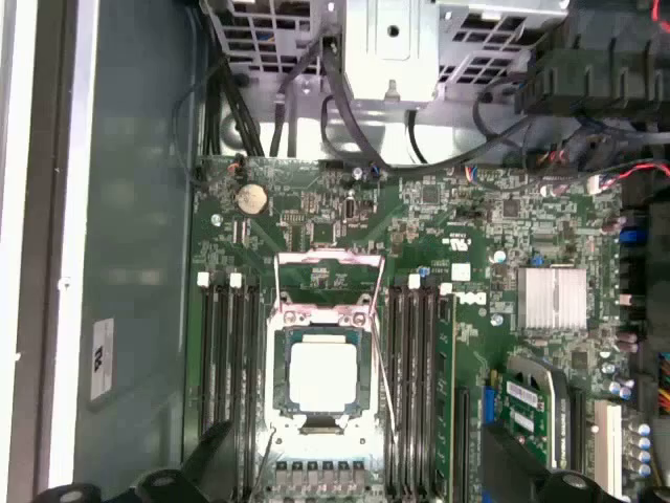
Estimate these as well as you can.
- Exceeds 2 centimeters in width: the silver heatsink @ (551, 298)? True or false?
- True
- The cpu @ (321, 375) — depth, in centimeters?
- 27 centimeters
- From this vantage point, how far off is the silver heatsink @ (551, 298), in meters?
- 0.28 meters
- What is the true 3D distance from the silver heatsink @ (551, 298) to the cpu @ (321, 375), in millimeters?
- 164 millimeters
